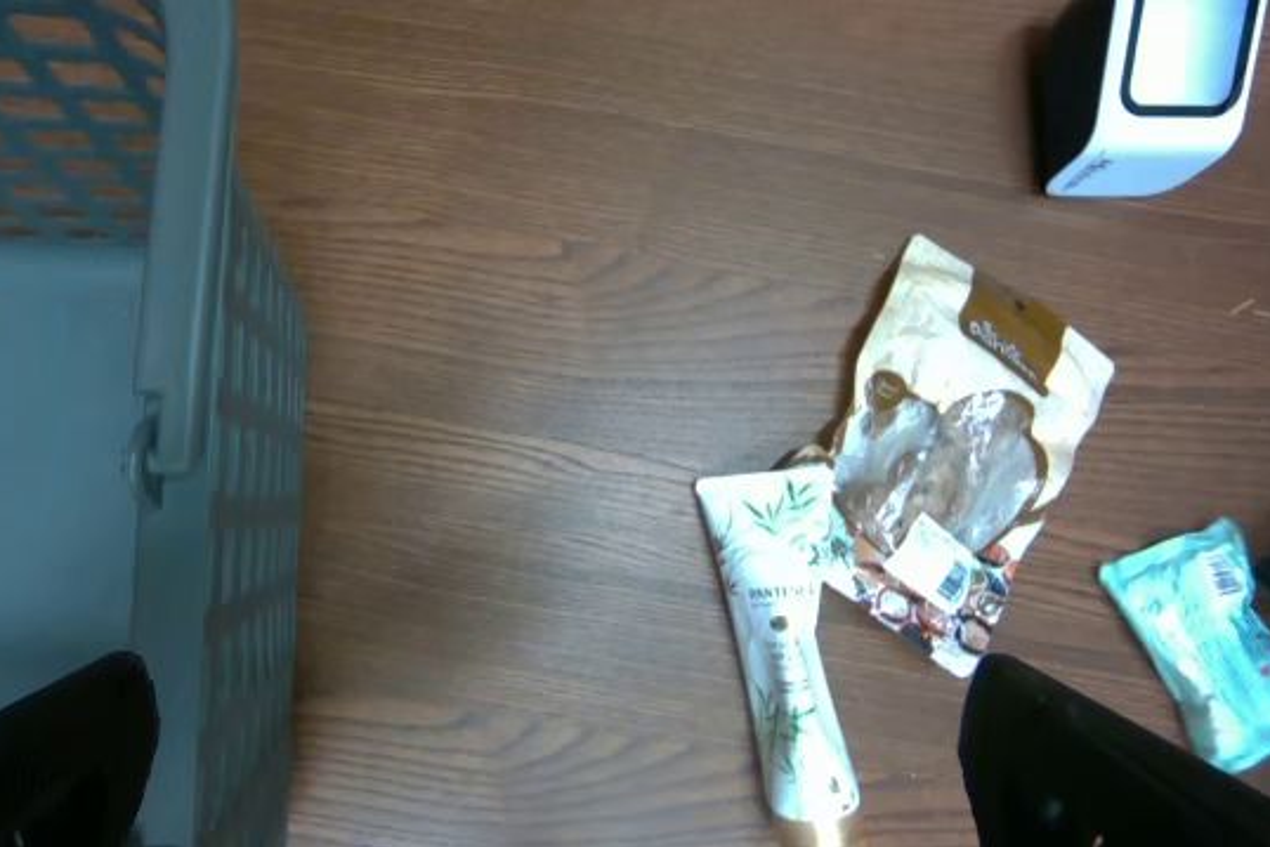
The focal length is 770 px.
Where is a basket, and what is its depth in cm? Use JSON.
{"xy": [48, 333], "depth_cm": 44.2}
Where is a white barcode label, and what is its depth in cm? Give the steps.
Position in the image: (933, 562)
Endpoints: (905, 542), (969, 587)
Size in the image = sqrt((969 - 905)^2 + (587 - 542)^2) = 78 px
True size: about 4.6 cm
Depth = focal length * true size / size in the image = 770 * 4.6 / 78 = 45.4 cm
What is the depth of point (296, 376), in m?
0.399
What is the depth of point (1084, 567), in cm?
47.4
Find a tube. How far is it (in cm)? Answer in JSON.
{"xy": [775, 527], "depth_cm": 43.3}
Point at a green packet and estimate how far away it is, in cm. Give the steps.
Position in the image: (1181, 586)
Endpoints: (1164, 540), (1255, 763)
Size in the image = sqrt((1255 - 1164)^2 + (763 - 540)^2) = 241 px
True size: about 13.7 cm
Depth = focal length * true size / size in the image = 770 * 13.7 / 241 = 43.8 cm
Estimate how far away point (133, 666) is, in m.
0.092
